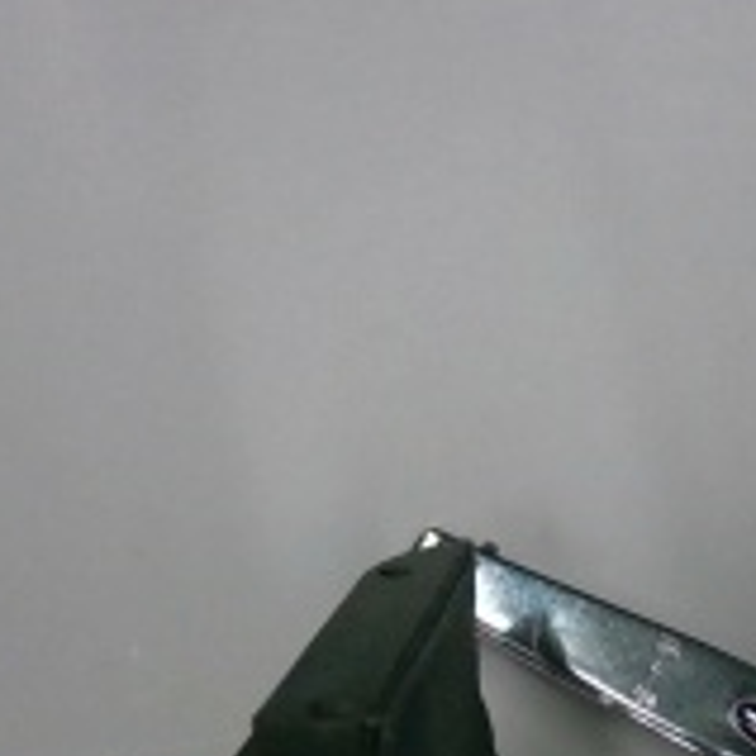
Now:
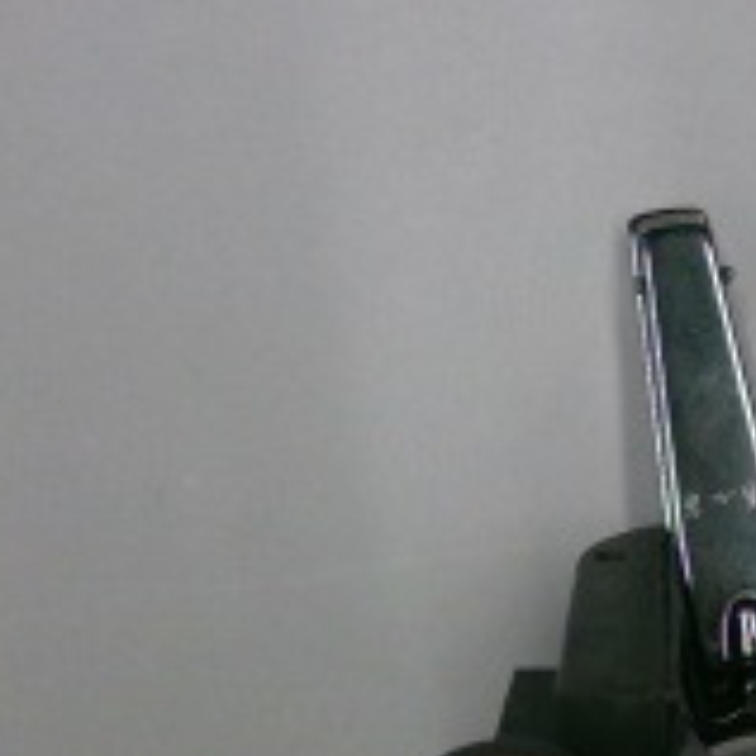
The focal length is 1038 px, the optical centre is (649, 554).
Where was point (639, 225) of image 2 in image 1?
moved
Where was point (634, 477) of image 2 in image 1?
moved
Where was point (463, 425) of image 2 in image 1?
hidden
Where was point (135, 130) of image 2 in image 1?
[87, 346]
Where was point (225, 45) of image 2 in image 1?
[169, 271]
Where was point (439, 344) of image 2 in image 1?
[361, 517]
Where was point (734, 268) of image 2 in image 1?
moved
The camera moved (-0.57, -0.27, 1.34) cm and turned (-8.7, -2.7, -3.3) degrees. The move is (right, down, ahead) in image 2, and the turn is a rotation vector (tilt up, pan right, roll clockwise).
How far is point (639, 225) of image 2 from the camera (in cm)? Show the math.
Same point in image 1: it moved, so can't triangulate
Estimated depth ≈ 11.1 cm
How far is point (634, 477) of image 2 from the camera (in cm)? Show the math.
Same point in image 1: it moved, so can't triangulate
Estimated depth ≈ 11.3 cm
